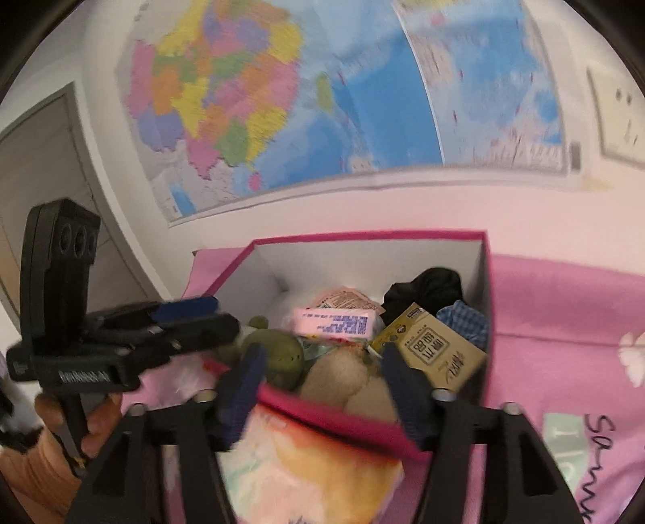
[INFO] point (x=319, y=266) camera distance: 0.307 m.
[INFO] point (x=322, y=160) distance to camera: 0.271 m.
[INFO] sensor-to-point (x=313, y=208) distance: 0.331 m.
